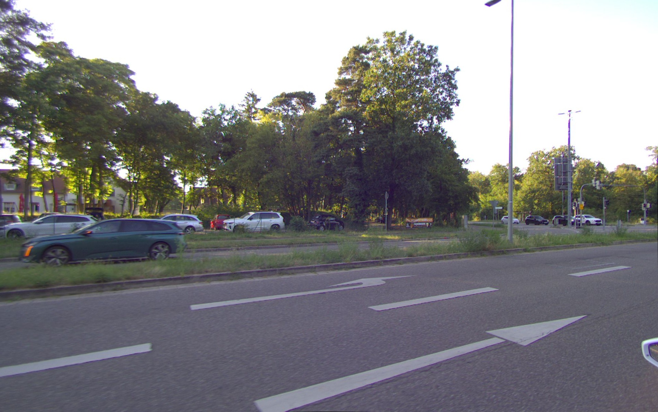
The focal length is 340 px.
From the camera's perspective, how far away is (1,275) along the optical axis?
236 inches

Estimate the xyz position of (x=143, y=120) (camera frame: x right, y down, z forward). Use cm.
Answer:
(-1818, -817, 3263)

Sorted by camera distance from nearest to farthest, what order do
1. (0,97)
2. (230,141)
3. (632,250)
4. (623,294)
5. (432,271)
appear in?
(623,294) < (432,271) < (632,250) < (0,97) < (230,141)

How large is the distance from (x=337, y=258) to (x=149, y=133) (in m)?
33.1

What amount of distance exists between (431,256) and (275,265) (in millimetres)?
5003

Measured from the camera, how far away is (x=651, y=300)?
5666 mm

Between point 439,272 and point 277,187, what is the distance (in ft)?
97.1

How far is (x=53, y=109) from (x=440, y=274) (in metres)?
32.5

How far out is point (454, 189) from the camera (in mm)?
36984

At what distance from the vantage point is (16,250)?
504 inches

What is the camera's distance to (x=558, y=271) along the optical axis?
8265 millimetres

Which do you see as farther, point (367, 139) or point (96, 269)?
point (367, 139)

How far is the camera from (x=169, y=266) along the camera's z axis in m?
6.95

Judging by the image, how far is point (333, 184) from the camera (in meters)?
60.5

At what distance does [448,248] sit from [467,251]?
0.64 m

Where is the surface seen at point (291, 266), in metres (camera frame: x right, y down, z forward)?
(-0.96, 1.33, 8.02)

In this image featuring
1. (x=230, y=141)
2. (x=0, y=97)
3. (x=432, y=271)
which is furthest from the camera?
(x=230, y=141)

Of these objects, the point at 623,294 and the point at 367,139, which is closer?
the point at 623,294

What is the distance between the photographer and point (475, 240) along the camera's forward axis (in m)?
11.3

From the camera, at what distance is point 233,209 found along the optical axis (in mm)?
37927

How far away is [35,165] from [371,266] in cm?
3734

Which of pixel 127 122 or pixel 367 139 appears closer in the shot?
pixel 367 139

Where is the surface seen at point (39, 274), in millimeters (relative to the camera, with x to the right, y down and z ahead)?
(-5213, 1134, 6022)
